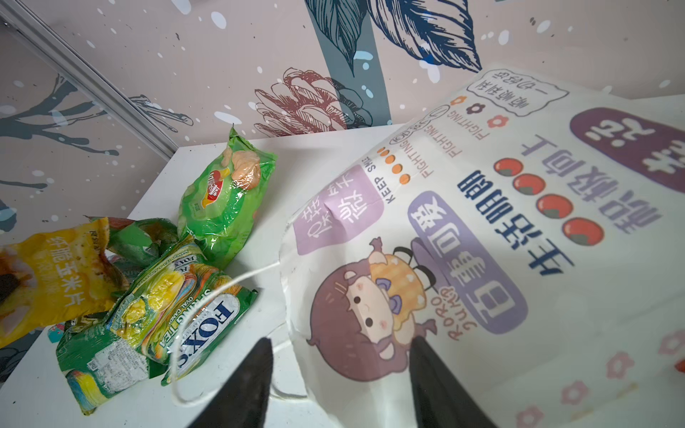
<question>Can you tell how far the point at [386, 160] is from the camera (centimetres)?</question>
<answer>Around 17.5 centimetres</answer>
<question>What distance separates the point at [497, 52] from the camera (centimetres)?</question>
<answer>Around 30.7 centimetres</answer>
<question>Has the point at [161, 198] got more than 100 centimetres of space between it and the camera?</question>
<answer>Nope</answer>
